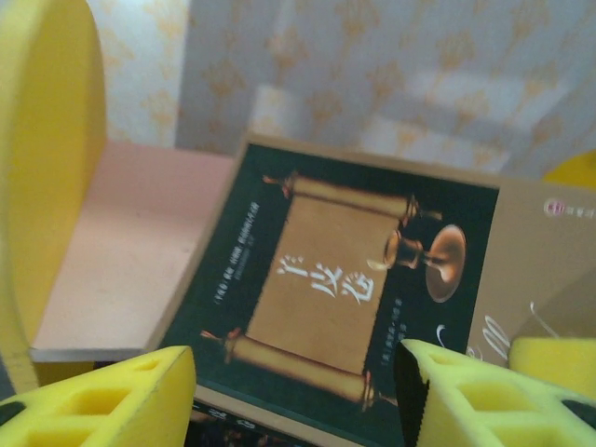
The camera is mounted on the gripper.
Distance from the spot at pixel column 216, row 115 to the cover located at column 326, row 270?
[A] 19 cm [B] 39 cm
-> B
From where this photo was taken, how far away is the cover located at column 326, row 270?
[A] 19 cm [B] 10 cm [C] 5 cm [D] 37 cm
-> A
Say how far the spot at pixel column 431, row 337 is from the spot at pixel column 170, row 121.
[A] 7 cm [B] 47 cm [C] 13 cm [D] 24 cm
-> B
